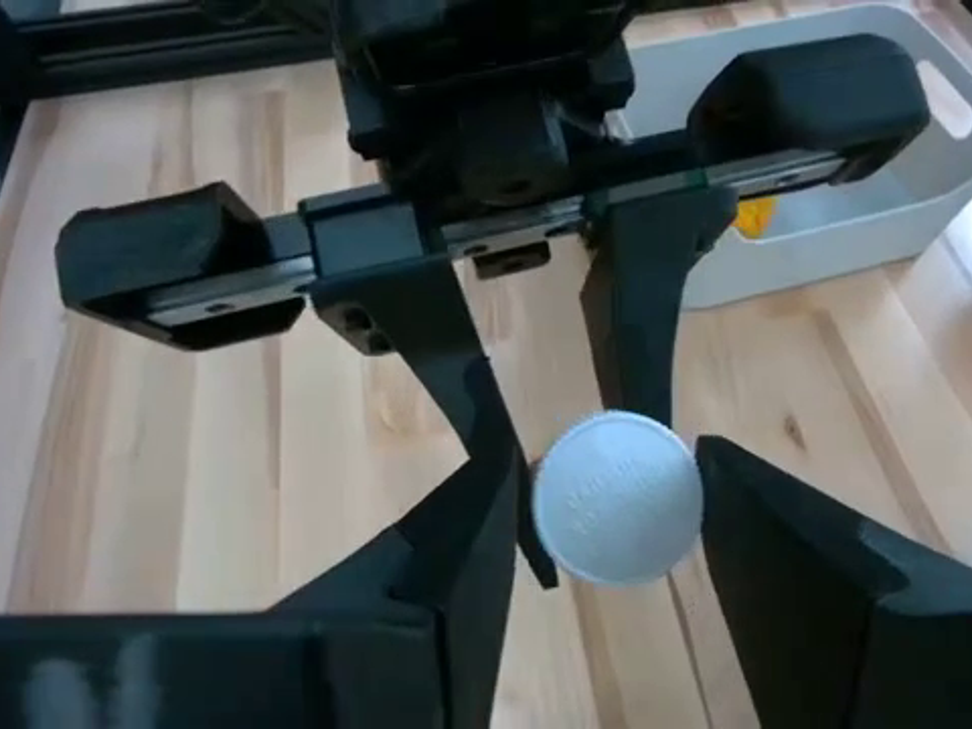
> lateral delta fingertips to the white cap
0.1 centimeters to the left
